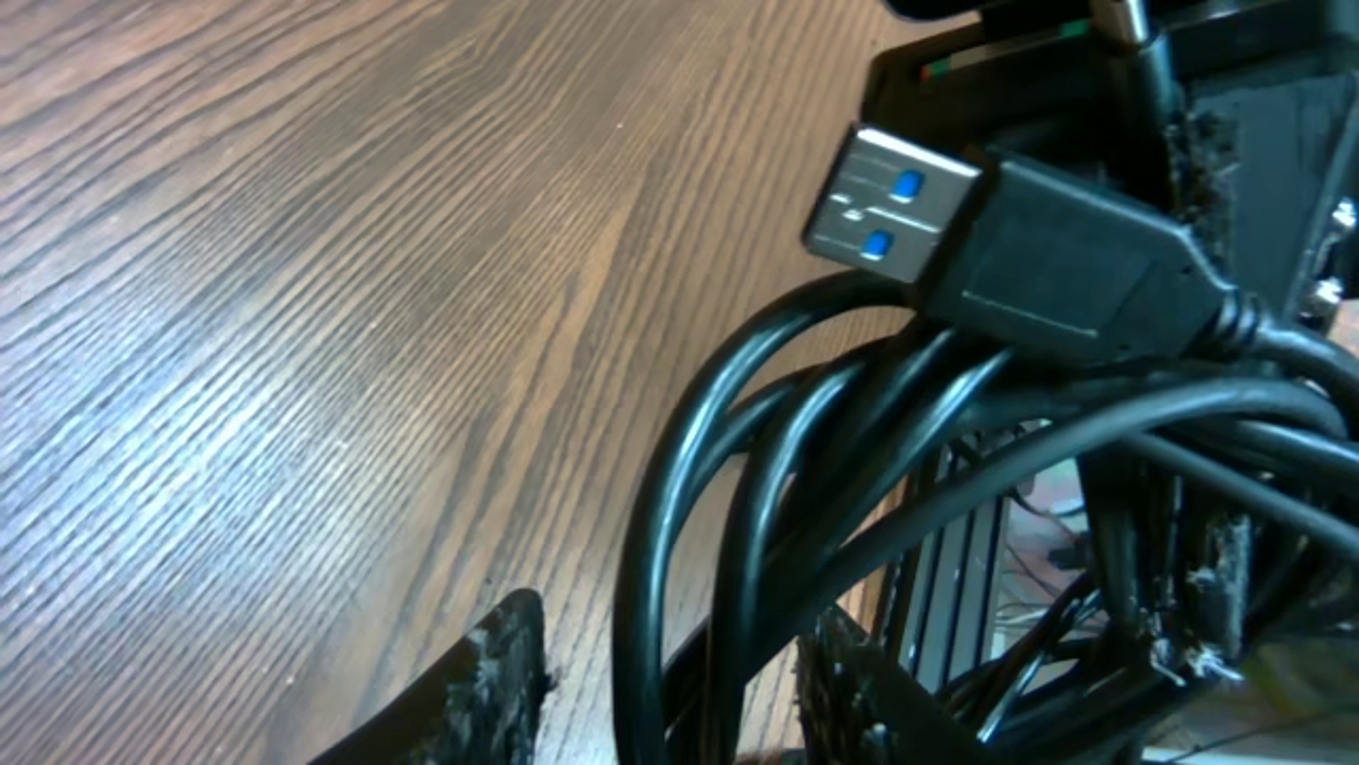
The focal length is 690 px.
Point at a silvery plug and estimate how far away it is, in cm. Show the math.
Position in the image: (892, 202)
Edges: (864, 269), (916, 146)
Apparent size = √((916 − 864)² + (269 − 146)²) = 134 px
Physical size ≈ 1.6 cm
Depth = focal length × physical size / apparent size = 690 × 1.6 / 134 = 8.2 cm
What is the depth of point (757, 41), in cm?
41.0
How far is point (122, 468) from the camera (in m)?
0.186
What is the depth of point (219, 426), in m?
0.201
